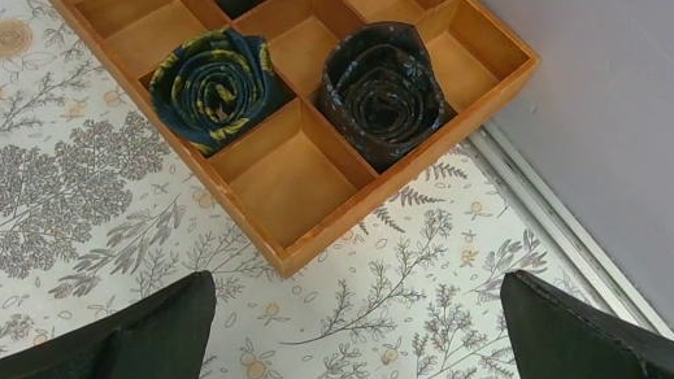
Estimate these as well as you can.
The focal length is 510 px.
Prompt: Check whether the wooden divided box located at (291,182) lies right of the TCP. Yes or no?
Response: No

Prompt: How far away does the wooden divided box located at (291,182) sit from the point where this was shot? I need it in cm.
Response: 39.1 cm

